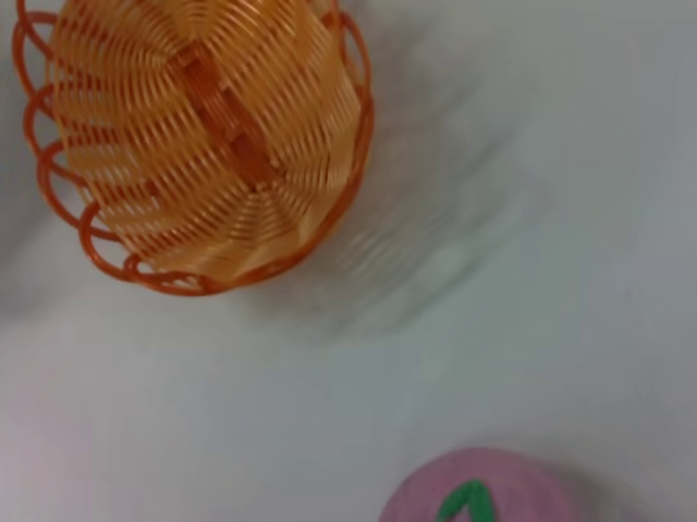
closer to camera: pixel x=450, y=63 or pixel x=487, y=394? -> pixel x=487, y=394
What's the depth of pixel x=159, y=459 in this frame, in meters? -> around 0.242 m
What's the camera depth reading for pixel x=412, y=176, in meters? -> around 0.242 m
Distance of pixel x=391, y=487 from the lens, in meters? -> around 0.216 m
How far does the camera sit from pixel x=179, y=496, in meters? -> around 0.237 m
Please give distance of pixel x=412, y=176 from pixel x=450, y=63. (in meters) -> around 0.046 m
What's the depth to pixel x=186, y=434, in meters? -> around 0.242 m
